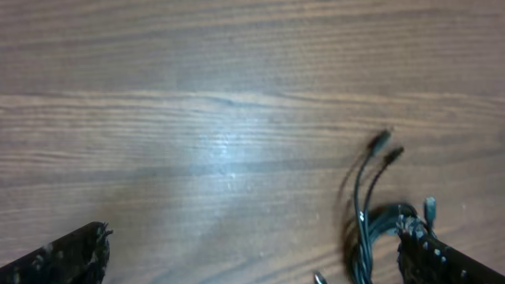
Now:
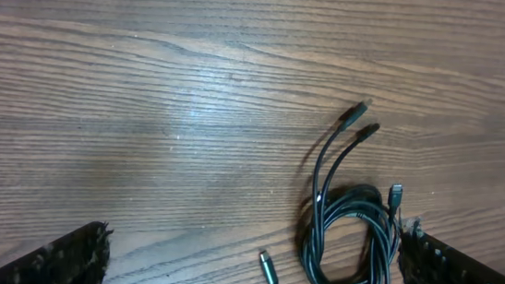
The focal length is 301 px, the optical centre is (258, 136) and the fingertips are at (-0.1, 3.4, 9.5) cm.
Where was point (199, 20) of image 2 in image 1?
[242, 77]
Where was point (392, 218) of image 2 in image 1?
[431, 232]
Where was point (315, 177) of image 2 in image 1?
[355, 200]
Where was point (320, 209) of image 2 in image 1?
[365, 229]
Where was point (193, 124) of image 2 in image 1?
[245, 163]
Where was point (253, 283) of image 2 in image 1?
out of view
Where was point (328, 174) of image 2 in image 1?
[366, 197]
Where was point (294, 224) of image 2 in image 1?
[341, 246]
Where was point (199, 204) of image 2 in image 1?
[257, 233]
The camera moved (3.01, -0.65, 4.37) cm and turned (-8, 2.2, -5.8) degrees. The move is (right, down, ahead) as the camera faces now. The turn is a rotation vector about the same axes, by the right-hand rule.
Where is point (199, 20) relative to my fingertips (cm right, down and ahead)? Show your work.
Match in image 1: (242, 77)
Lens distortion: small
With the camera's turn undone = (242, 77) rotated by (8, -2.2, 5.8) degrees = (238, 30)
Parallax in x = 238 − 199 = 39 px
Pixels from centre = 238 − 258 = -20 px
Depth = (focal length × move right − pixels from centre × move ahead) / parallax = (301 × 3.01 − (-20) × 4.37) / 39 = (906.01 − (-87.4)) / 39 = 993.41 / 39 = 25.5 cm
Right of the camera = (x − centre x) × depth / focal length = (199 − 258) × 25.5 / 301 = -5.0 cm
Down from the camera = (y − centre y) × depth / focal length = (20 − 136) × 25.5 / 301 = -9.8 cm
Offset = (right, down, depth) − fingertips = (-5.0, -9.8, 25.5) − (-0.1, 3.4, 9.5) = (-4.9, -13.2, 16.0) cm
Would closing now pinch that exact spot? no
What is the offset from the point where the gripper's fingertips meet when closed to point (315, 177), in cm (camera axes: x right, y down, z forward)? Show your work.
Match in image 1: (355, 200)
Lens distortion: small
With the camera's turn undone = (355, 200) rotated by (8, -2.2, 5.8) degrees = (336, 165)
Parallax in x = 336 − 315 = 21 px
Pixels from centre = 336 − 258 = 78 px
Depth = (focal length × move right − pixels from centre × move ahead) / parallax = (301 × 3.01 − 78 × 4.37) / 21 = (906.01 − 340.86) / 21 = 565.15 / 21 = 26.9 cm
Right of the camera = (x − centre x) × depth / focal length = (315 − 258) × 26.9 / 301 = 5.1 cm
Down from the camera = (y − centre y) × depth / focal length = (177 − 136) × 26.9 / 301 = 3.7 cm
Offset = (right, down, depth) − fingertips = (5.1, 3.7, 26.9) − (-0.1, 3.4, 9.5) = (5.2, 0.3, 17.4) cm
Would closing now pinch that exact spot? no
